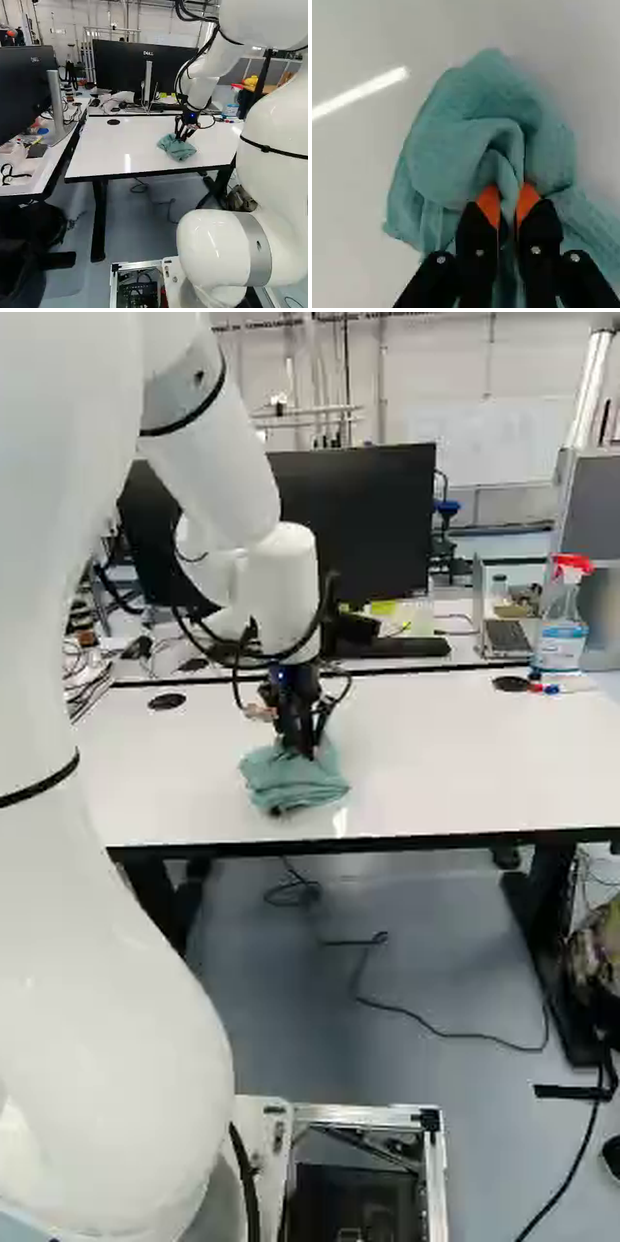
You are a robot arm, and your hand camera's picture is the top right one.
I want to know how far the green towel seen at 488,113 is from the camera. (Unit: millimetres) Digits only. 165
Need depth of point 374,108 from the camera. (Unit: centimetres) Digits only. 24.4
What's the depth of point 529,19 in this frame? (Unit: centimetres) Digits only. 19.1
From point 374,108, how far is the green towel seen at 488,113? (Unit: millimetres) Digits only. 126
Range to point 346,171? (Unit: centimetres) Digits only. 26.2
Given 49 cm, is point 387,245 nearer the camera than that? Yes.
